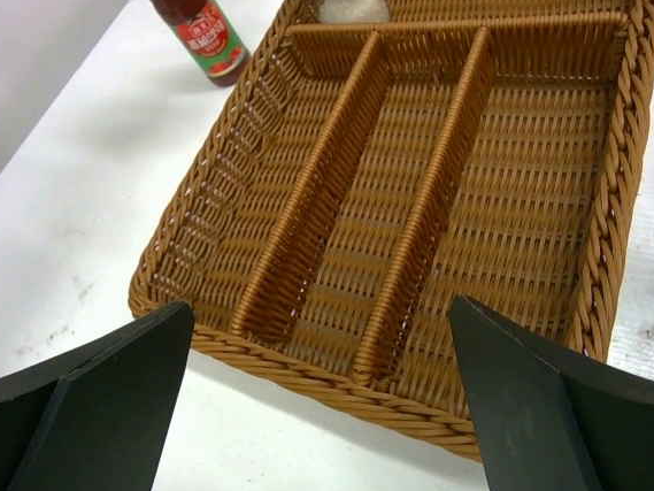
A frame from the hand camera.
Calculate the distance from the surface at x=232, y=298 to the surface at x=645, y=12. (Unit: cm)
That's roughly 33.0 cm.

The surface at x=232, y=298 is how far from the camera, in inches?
About 13.7 in.

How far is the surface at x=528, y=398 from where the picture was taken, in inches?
It's about 3.5 in away.

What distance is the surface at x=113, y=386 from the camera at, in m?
I'd estimate 0.096 m.

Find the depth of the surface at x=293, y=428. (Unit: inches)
Somewhere near 11.7 in.

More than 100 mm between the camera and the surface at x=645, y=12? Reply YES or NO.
YES

